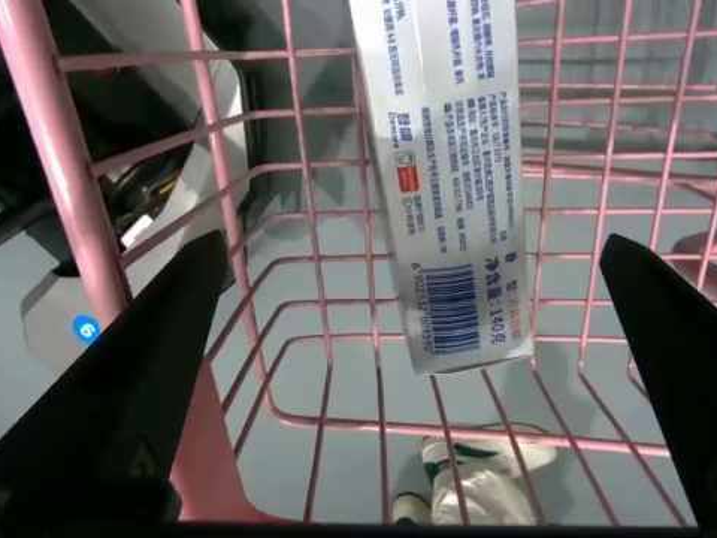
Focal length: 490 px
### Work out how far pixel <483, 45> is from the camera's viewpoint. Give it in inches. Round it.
Around 5 inches

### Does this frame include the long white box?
Yes

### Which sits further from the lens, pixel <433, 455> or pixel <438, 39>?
Pixel <433, 455>

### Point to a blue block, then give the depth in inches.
I can't find the blue block in this picture.

